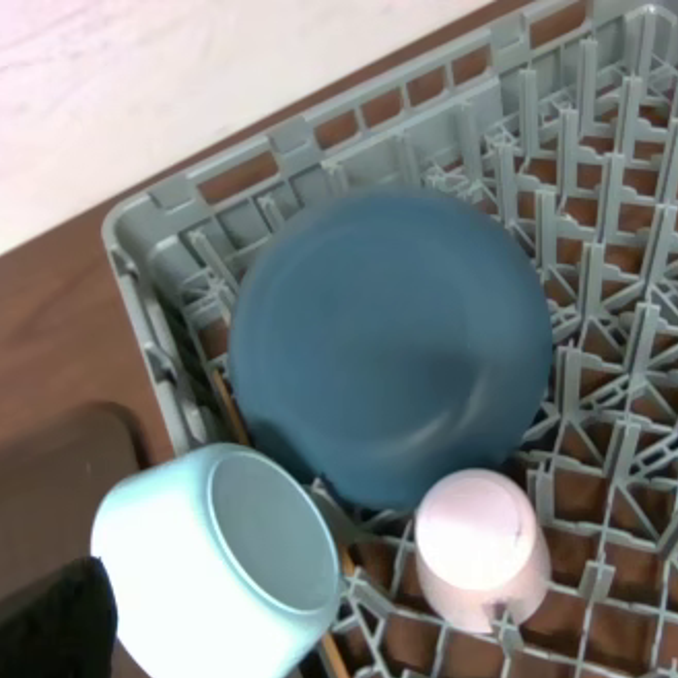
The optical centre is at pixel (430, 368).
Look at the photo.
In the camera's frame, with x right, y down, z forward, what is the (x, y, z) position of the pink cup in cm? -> (2.2, 8.2, 30.6)
